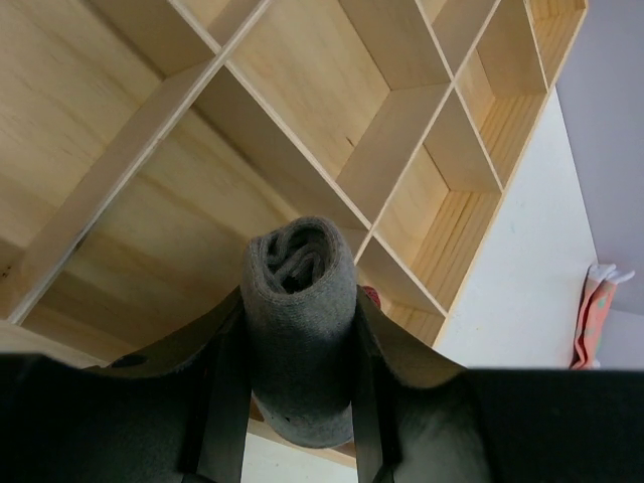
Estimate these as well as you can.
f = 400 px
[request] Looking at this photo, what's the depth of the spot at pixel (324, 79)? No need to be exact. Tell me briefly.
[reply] The spot at pixel (324, 79) sits 23 cm from the camera.
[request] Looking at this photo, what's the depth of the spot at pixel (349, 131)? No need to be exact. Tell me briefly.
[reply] The spot at pixel (349, 131) sits 24 cm from the camera.
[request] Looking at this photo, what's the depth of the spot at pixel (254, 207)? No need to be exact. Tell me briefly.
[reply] The spot at pixel (254, 207) sits 21 cm from the camera.
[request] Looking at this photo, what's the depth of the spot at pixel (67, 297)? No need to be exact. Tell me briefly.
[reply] The spot at pixel (67, 297) sits 16 cm from the camera.
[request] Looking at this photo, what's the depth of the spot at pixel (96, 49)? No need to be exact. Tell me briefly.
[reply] The spot at pixel (96, 49) sits 15 cm from the camera.
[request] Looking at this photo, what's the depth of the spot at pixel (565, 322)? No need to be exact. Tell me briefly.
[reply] The spot at pixel (565, 322) sits 63 cm from the camera.
